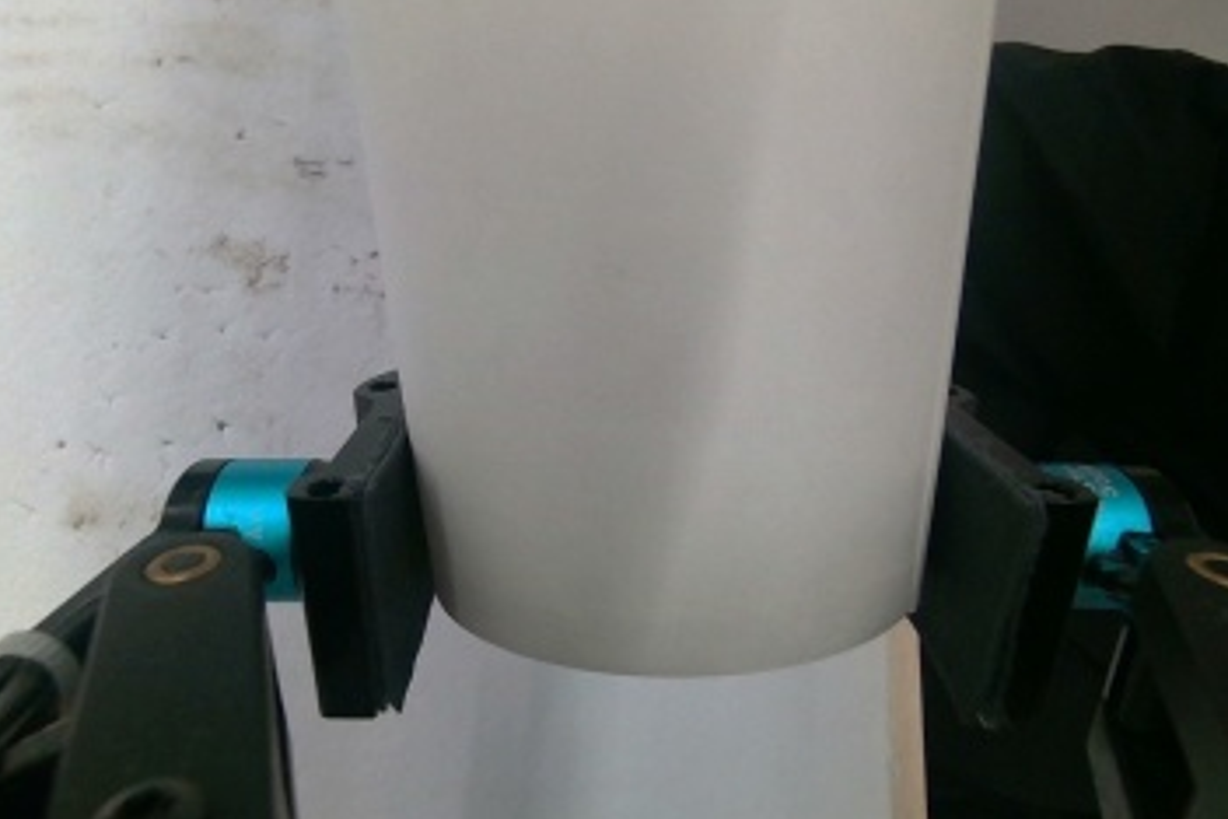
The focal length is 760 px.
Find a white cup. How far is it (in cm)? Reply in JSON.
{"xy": [673, 162], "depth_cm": 6.0}
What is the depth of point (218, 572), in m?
0.067
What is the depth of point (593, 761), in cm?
18.9
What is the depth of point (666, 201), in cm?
6.2
